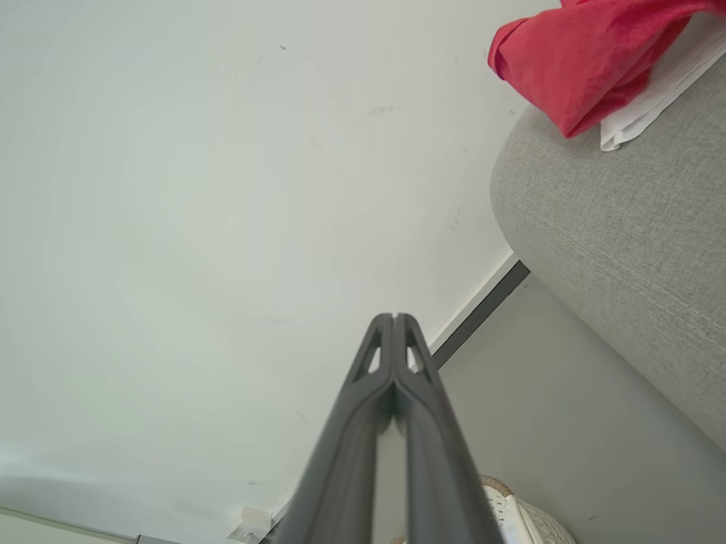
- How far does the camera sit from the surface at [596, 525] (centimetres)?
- 40.9cm
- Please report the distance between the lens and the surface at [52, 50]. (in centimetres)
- 54.7cm
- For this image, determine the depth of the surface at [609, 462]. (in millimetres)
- 436mm
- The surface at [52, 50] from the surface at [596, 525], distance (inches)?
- 38.1in
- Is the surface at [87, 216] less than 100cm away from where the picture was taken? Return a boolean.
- true
